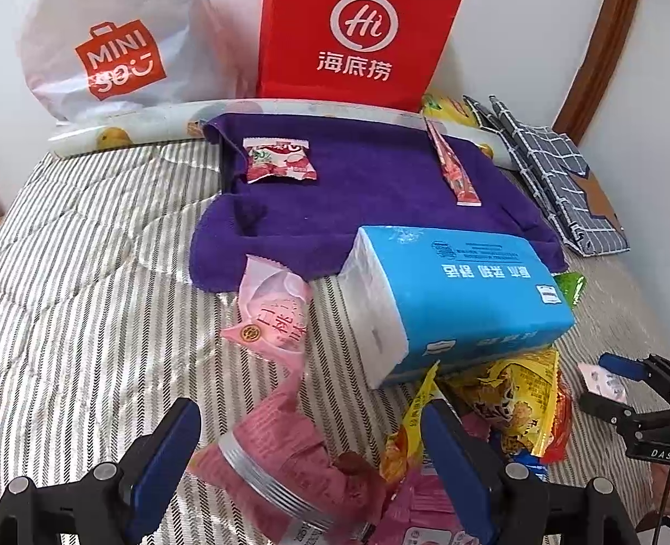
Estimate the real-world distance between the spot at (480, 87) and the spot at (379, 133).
35.2 centimeters.
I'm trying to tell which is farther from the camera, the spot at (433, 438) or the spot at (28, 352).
The spot at (28, 352).
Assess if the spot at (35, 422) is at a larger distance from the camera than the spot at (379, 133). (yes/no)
No.
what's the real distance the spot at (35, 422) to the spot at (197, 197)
22.1 centimeters.
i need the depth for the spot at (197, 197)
27.4 centimeters.
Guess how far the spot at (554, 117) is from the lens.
61.5 centimeters.
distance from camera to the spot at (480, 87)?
54.6 centimeters.
